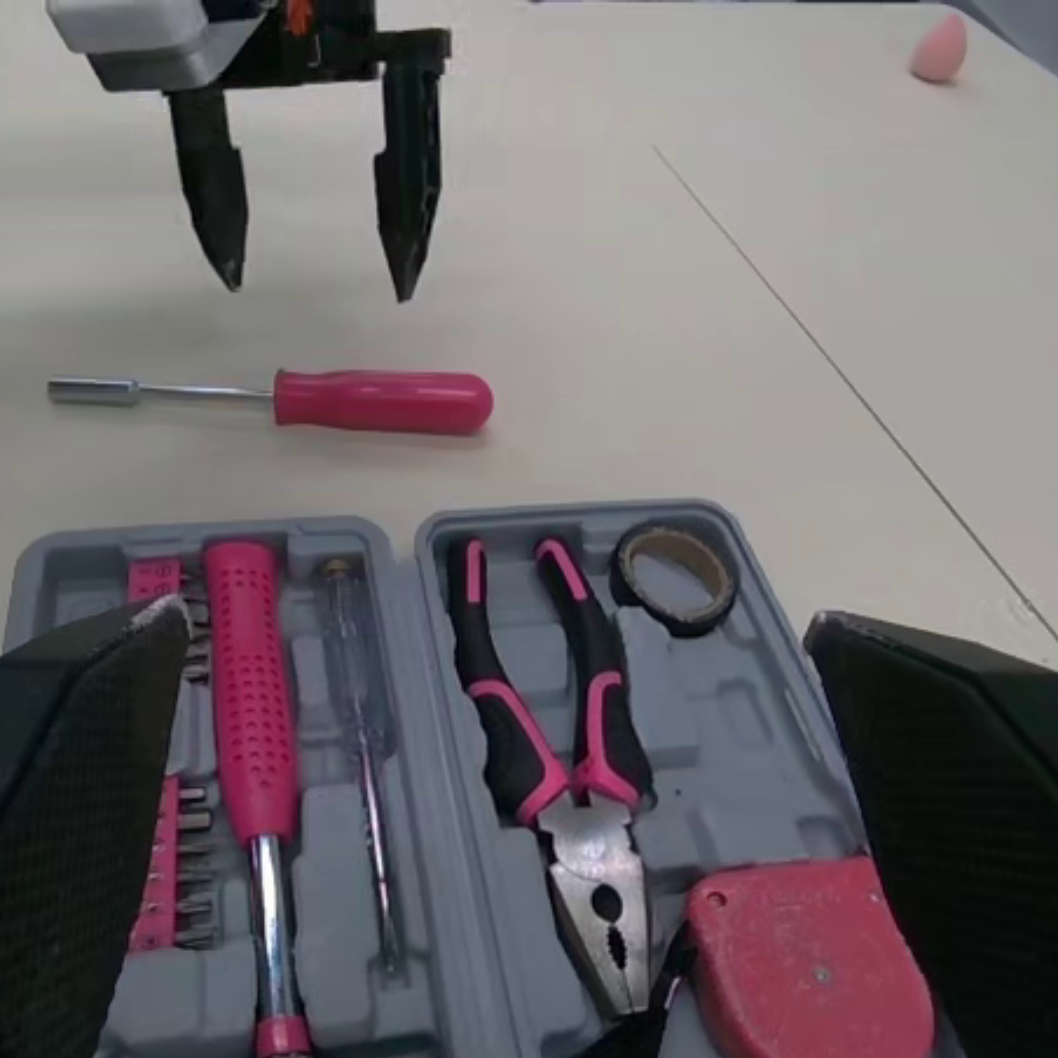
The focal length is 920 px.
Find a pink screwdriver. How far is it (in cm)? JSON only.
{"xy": [445, 403], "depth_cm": 36.1}
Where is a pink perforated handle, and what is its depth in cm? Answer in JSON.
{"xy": [253, 708], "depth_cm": 26.3}
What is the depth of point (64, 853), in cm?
6.7
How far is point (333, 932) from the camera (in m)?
0.23
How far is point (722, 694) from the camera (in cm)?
29.5
